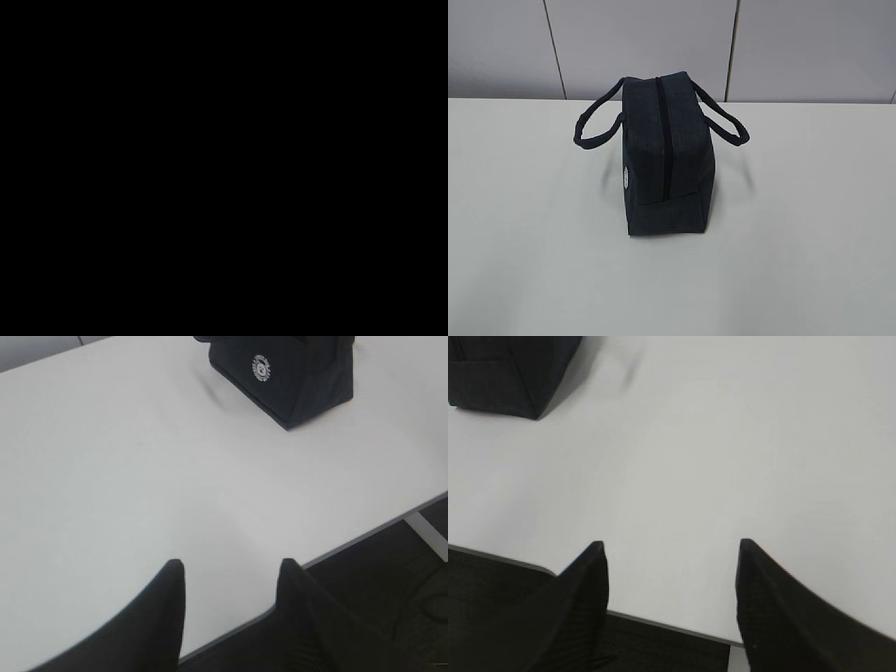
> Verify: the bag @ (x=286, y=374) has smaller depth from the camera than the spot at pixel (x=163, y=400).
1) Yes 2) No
1
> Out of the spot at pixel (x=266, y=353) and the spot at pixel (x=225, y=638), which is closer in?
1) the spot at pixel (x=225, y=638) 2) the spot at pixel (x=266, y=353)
1
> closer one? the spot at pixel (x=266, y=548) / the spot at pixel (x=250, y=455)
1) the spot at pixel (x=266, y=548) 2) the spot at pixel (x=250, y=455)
1
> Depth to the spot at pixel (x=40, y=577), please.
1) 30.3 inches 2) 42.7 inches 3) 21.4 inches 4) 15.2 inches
4
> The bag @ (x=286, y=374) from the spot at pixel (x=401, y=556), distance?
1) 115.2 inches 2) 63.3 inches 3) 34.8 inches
3
